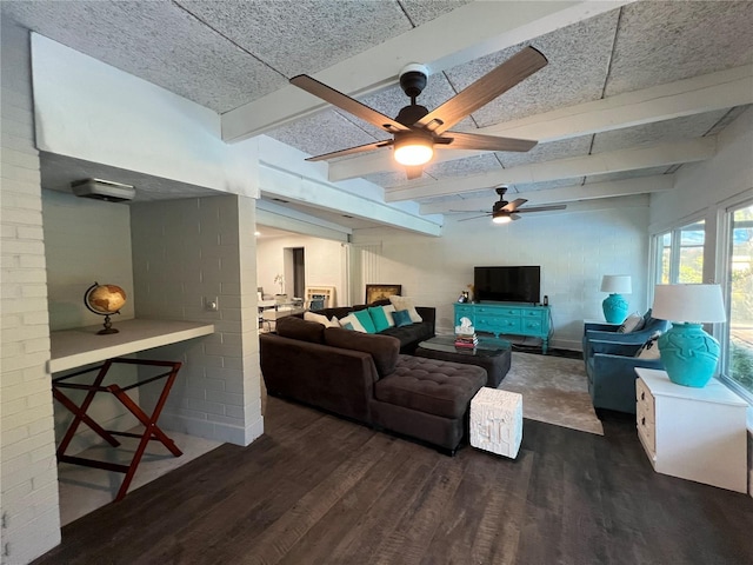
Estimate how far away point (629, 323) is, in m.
4.055
